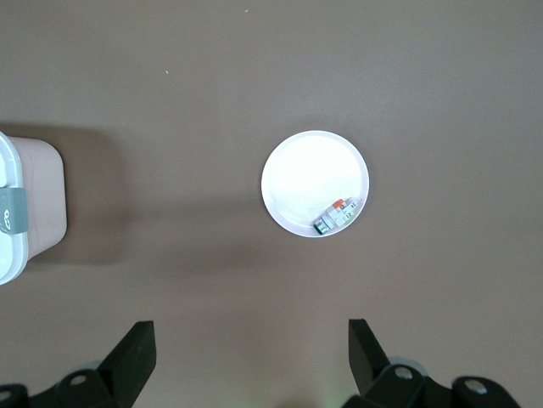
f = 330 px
41 inches: is the white plate seen at <298, 169> farther than that from the camera?
=> No
50 inches: is the spot at pixel <341, 252> farther than that from the camera?
=> No
10 inches: is the spot at pixel <186, 382> farther than that from the camera?
=> Yes
40 inches: is the spot at pixel <428, 150> farther than that from the camera?
=> No
10 inches: is the spot at pixel <365, 293> farther than that from the camera?
=> Yes
10 inches: is the spot at pixel <259, 34> farther than that from the camera?
=> Yes
Looking at this photo, what's the depth of the spot at pixel <60, 176>?
=> About 22.9 inches
Along the viewing direction, how far away is the spot at pixel <431, 257>?
=> About 23.3 inches
